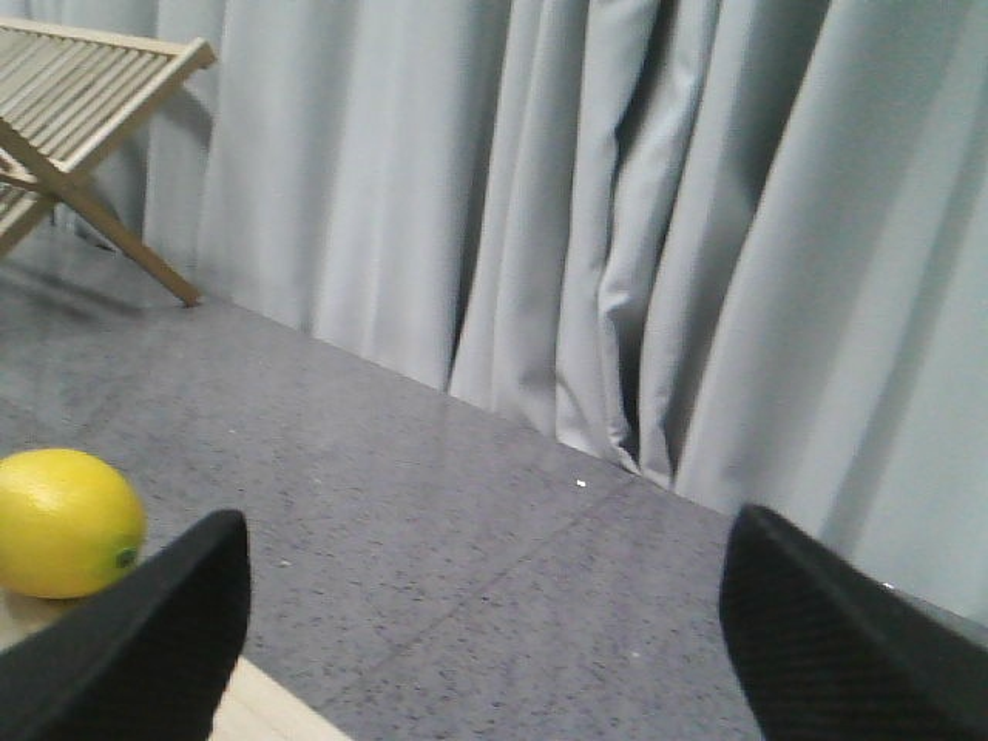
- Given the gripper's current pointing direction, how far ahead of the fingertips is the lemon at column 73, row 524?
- Approx. 18.3 centimeters.
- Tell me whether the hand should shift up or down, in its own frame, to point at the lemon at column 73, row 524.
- The gripper should go down.
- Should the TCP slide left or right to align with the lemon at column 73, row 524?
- Left, I think.
